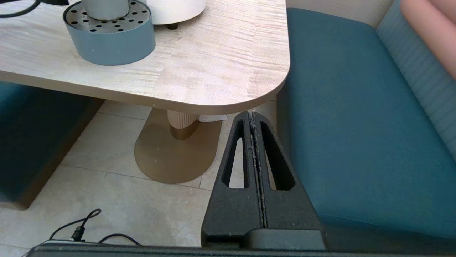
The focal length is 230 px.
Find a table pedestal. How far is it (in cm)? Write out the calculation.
Pixel: (178, 139)
Edge pixels: (136, 140), (214, 155)
Size in pixels = √((214 - 136)² + (155 - 140)²) = 79 px
Real size ≈ 38.8 cm
Distance = focal length · real size / size in pixels = 230 · 38.8 / 79 = 113.0 cm
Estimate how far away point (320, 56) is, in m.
1.01
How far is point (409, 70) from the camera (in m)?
1.01
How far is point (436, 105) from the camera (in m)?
0.85
